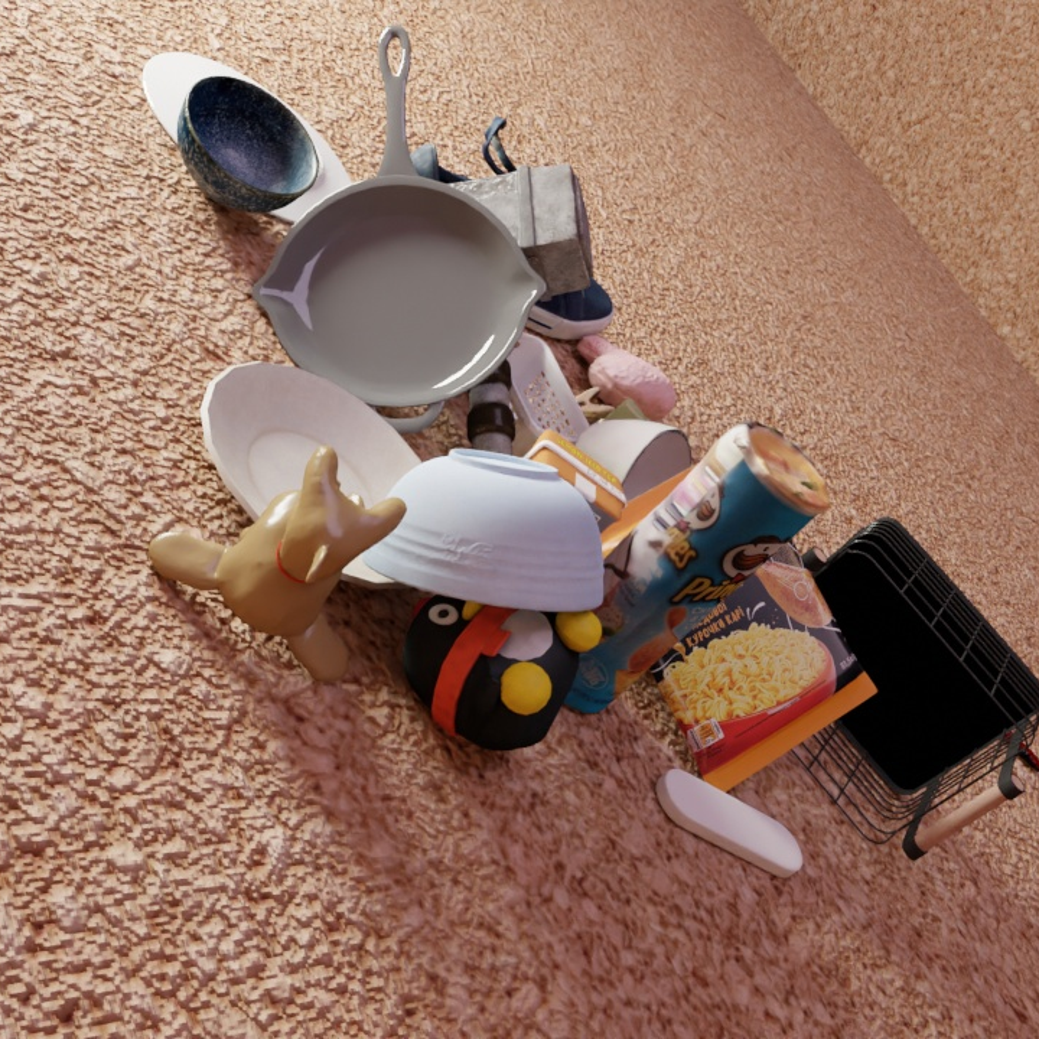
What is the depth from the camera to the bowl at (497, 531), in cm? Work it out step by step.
Opposite edges: (360, 556), (601, 602)
Actual span parallel to the image plane ≈ 14.8 cm
Span in the image = sqrt((601 - 360)^2 + (602 - 556)^2) = 245 px
Focal length ≈ 1320 px
Distance = focal length * actual span / span in the image = 1320 * 14.8 / 245 = 79.7 cm
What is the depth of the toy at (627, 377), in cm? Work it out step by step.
Opposite edges: (577, 350), (677, 402)
Actual span parallel to the image plane ≈ 11.0 cm
Span in the image = sqrt((677 - 577)^2 + (402 - 350)^2) = 113 px
Distance = focal length * actual span / span in the image = 1320 * 11.0 / 113 = 128.5 cm
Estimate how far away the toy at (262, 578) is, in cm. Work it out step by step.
Opposite edges: (153, 539), (346, 669)
Actual span parallel to the image plane ≈ 13.0 cm
Span in the image = sqrt((346 - 153)^2 + (669 - 539)^2) = 233 px
Distance = focal length * actual span / span in the image = 1320 * 13.0 / 233 = 73.6 cm
